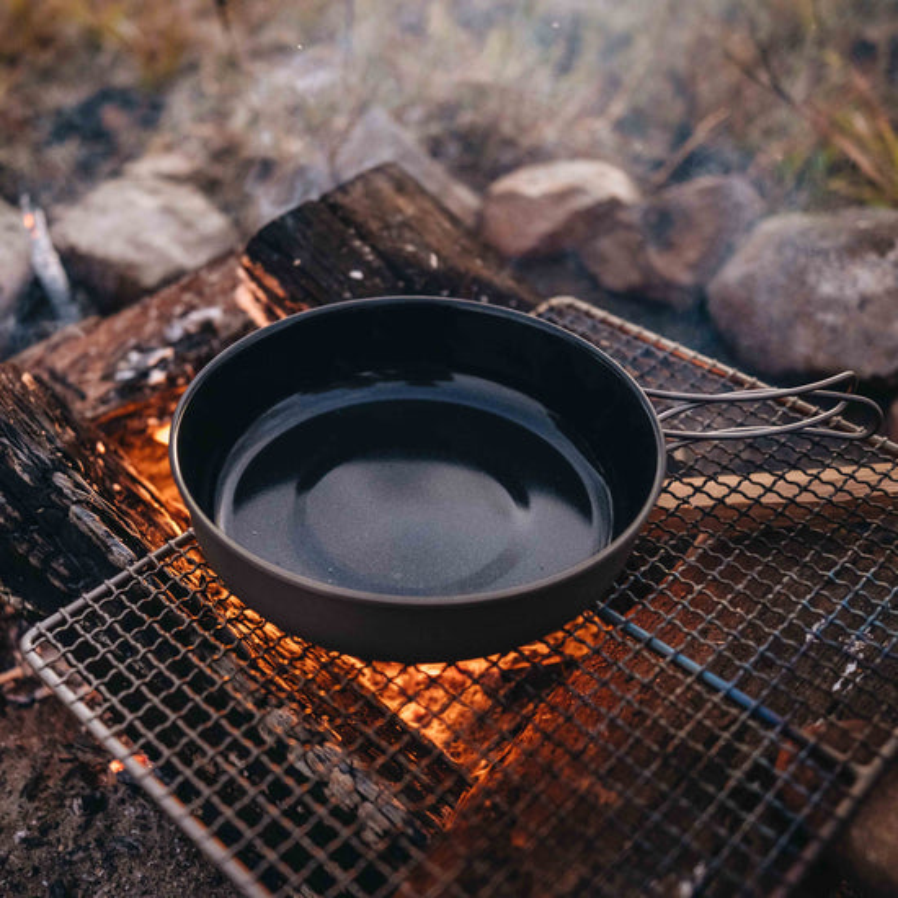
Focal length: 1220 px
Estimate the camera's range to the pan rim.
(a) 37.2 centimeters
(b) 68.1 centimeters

a

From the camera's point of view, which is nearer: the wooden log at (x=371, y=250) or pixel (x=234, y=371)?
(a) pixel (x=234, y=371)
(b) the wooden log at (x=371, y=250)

a

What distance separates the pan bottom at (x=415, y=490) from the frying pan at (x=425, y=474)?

1.0 centimeters

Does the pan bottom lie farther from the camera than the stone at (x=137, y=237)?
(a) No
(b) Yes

a

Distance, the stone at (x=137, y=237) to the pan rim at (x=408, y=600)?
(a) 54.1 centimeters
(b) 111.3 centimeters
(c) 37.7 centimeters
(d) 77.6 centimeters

a

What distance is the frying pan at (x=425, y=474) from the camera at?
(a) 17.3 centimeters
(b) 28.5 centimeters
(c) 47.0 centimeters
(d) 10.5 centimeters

c

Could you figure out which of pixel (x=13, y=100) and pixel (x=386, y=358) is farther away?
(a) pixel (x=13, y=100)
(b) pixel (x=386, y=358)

a

